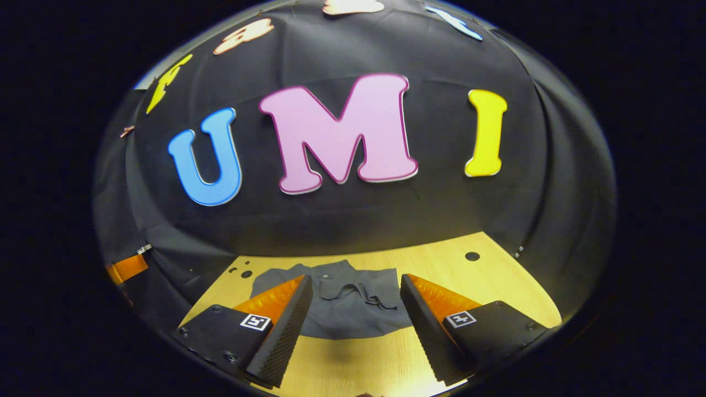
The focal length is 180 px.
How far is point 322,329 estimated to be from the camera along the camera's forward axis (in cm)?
32.2

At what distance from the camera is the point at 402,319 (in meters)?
0.331

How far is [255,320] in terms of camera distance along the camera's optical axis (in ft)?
0.210

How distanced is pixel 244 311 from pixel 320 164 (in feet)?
1.397

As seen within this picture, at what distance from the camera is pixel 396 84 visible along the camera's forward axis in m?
0.347

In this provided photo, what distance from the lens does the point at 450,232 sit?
61.9 centimetres

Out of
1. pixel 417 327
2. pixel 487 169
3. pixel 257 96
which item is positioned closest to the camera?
pixel 417 327

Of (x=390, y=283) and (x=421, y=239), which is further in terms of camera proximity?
(x=421, y=239)

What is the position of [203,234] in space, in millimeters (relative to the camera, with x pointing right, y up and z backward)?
(-716, -167, -601)

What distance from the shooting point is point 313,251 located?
25.73 inches

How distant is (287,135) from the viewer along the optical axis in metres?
0.404

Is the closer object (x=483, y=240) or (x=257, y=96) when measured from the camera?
(x=257, y=96)

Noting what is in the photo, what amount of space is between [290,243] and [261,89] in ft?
1.990

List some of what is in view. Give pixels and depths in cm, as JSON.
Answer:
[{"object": "table", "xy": [480, 281], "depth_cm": 38.7}, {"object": "garment", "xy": [353, 314], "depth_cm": 37.1}]

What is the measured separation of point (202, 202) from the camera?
1.597ft

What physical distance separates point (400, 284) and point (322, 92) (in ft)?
2.104

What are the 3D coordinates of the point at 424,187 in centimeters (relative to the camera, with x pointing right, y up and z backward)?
(21.5, 5.2, -50.3)

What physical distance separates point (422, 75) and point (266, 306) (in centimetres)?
58.1
